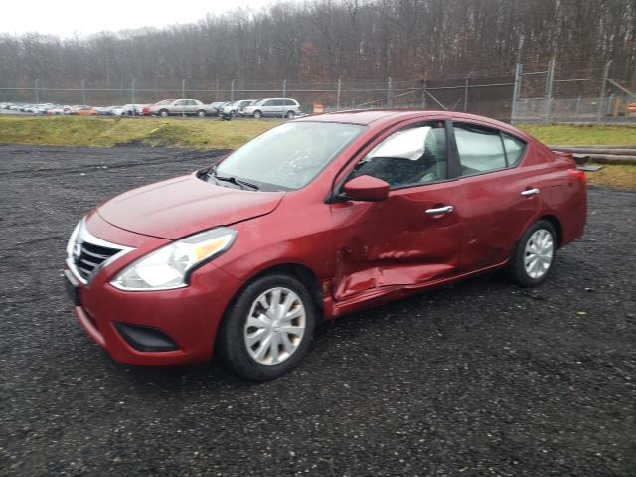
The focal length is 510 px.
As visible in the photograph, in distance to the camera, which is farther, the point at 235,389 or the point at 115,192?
the point at 115,192

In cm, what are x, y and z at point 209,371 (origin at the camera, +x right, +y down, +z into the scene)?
(-69, 84, 325)

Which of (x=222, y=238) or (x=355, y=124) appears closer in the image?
(x=222, y=238)

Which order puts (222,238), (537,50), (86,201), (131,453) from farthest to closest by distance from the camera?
(537,50) → (86,201) → (222,238) → (131,453)

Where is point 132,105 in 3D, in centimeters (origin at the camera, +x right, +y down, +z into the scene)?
(-1373, -983, 3791)

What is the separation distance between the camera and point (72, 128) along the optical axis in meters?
21.4

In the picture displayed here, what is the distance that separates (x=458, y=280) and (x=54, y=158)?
1436cm

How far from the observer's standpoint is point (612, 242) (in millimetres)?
6234

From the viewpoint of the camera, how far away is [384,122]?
3.90 m

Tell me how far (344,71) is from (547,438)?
70.0 meters

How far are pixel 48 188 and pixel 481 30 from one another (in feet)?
194

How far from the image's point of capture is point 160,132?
810 inches

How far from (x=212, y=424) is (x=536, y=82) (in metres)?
25.7

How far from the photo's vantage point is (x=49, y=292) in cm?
453

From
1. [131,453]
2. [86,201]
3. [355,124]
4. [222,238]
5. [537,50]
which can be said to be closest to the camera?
[131,453]

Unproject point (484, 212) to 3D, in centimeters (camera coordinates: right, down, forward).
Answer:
(136, -21, 418)

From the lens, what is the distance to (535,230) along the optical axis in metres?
4.64

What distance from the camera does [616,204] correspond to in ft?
27.9

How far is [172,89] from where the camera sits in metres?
39.8

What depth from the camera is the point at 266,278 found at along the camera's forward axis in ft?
9.94

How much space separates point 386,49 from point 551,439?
71.3m

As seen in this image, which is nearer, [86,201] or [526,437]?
[526,437]

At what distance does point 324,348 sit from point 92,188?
26.9 ft
